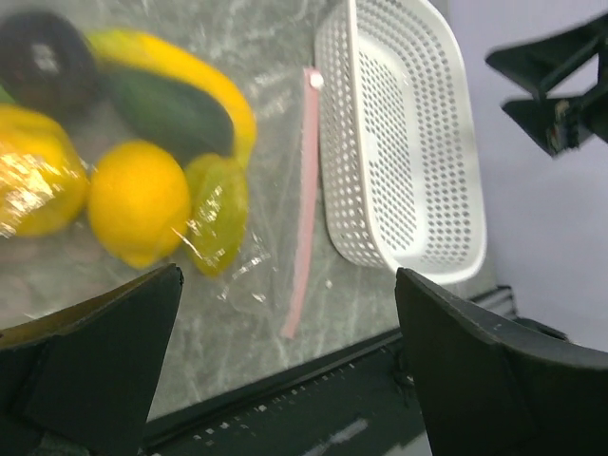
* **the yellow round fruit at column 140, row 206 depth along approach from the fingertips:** 7 cm
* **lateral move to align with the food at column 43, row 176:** 12 cm to the left
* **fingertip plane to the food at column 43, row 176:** 5 cm
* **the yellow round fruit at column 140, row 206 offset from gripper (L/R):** 10 cm to the left
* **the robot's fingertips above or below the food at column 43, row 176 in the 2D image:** below
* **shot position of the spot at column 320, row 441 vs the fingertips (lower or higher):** lower
